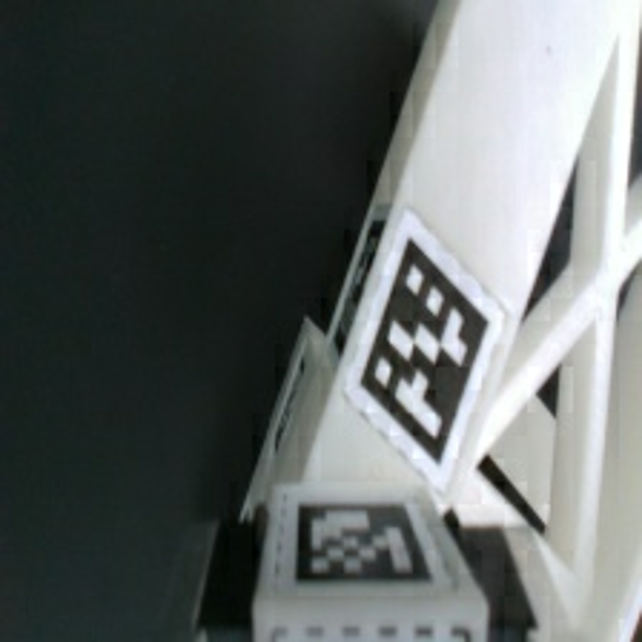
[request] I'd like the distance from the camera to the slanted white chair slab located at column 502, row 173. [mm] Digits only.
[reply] 90
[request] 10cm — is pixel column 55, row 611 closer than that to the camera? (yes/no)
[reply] no
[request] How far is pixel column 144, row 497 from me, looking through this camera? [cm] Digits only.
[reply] 19.2
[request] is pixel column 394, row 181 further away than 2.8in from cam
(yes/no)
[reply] yes
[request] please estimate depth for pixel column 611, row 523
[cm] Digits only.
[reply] 10.6
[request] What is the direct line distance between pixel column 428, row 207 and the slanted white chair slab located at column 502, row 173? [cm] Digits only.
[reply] 1.5
